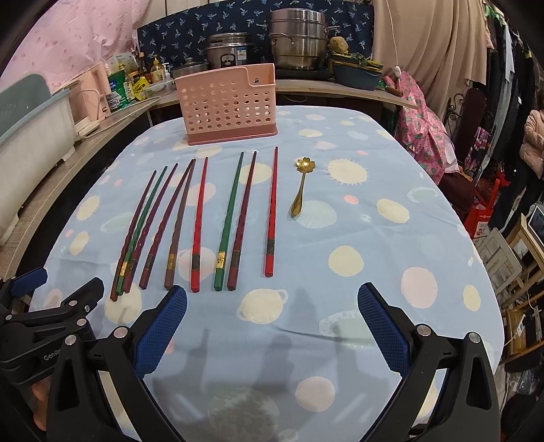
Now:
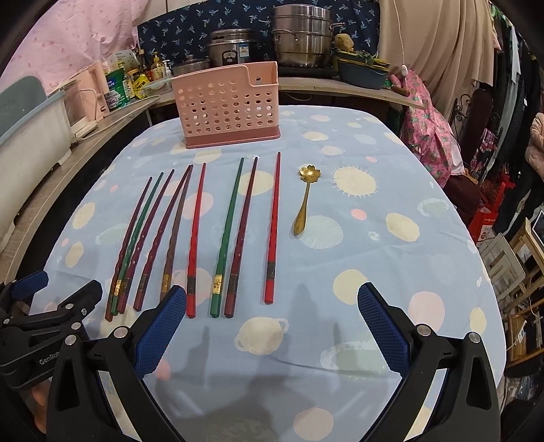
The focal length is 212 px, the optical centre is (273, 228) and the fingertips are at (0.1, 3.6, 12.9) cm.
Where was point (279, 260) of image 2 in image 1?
[278, 238]
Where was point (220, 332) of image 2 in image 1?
[223, 304]
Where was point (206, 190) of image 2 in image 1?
[208, 180]
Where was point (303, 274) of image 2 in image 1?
[300, 250]
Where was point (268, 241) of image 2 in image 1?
[267, 222]
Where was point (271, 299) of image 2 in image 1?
[271, 272]
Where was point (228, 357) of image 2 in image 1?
[231, 328]
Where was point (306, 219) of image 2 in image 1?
[302, 203]
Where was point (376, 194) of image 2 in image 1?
[367, 183]
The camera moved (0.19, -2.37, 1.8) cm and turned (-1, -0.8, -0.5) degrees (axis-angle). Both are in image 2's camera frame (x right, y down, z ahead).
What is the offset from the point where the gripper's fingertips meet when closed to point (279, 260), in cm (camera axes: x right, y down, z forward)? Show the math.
Match in image 1: (278, 238)
Lens distortion: small
With the camera's turn undone = (278, 238) rotated by (1, 0.8, 0.5) degrees = (281, 234)
Shift in y = 234 - 260 = -26 px
Pixels from centre = 234 - 228 = 6 px
Depth = (focal length * move down - pixels from centre * move ahead) / shift = (212 * (-2.37) - 6 * 1.8) / (-26) = (-502.44 - 10.8) / (-26) = -513.24 / (-26) = 19.7 cm
Right of the camera = (x - centre x) * depth / focal length = (279 - 273) * 19.7 / 212 = 0.6 cm
Down from the camera = (y - centre y) * depth / focal length = (260 - 228) * 19.7 / 212 = 3.0 cm
From the fingertips = (right, down, depth) - fingertips = (0.6, 3.0, 19.7) - (0.1, 3.6, 12.9) = (0.5, -0.6, 6.8) cm
Between the fingers? no
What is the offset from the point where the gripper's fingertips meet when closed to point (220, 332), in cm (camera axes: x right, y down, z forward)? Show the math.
Match in image 1: (223, 304)
Lens distortion: too large to triangulate
Depth ~ 15.6 cm
Right of the camera ~ -4.4 cm
Down from the camera ~ 8.6 cm
From the fingertips = (right, down, depth) - fingertips = (-4.4, 8.6, 15.6) - (0.1, 3.6, 12.9) = (-4.5, 5.0, 2.7) cm
Between the fingers? no
